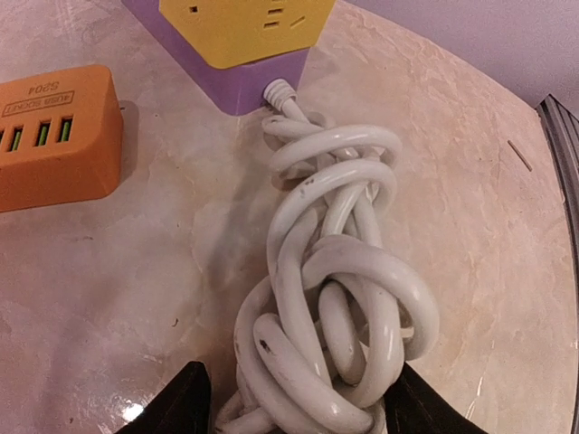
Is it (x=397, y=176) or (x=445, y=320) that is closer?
(x=445, y=320)

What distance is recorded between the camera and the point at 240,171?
0.136 meters

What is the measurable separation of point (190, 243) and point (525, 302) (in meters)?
0.179

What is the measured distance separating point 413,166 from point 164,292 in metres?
0.137

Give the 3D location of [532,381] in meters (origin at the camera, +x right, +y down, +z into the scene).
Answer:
(0.134, 0.090, 0.125)

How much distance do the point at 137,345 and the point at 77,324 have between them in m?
0.025

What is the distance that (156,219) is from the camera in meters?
0.117

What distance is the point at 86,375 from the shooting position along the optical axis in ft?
0.282

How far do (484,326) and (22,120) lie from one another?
22.1 centimetres

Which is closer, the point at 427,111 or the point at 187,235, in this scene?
the point at 187,235

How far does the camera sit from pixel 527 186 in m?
0.191

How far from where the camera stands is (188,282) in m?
0.110

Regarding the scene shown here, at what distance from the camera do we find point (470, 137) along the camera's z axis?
19.3 cm

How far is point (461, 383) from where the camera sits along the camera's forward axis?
117 millimetres

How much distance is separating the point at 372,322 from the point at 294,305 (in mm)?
21

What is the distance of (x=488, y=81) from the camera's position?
0.248m

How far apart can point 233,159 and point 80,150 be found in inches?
2.61

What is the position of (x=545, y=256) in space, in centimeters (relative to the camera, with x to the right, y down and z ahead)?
(17.2, 2.6, 16.6)

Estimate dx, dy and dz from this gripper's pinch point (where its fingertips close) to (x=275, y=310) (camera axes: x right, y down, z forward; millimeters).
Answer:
(-6, -22, 1)

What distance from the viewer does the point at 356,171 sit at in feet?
0.331

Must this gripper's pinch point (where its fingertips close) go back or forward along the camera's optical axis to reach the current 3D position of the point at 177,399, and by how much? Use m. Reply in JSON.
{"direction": "back", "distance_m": 0.025}

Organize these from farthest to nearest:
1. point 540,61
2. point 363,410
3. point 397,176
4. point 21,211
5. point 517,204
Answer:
point 540,61 > point 517,204 > point 397,176 > point 21,211 > point 363,410

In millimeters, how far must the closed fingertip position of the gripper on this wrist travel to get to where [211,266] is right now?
49

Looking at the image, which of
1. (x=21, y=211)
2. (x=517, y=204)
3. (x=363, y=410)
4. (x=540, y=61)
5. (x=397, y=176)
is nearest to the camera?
(x=363, y=410)

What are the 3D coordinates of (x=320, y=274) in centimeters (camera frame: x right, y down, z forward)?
(0.8, 1.6, 8.8)

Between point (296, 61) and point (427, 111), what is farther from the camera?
point (427, 111)

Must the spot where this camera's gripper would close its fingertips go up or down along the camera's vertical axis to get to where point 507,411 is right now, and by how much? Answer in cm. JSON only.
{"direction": "down", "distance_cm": 4.8}
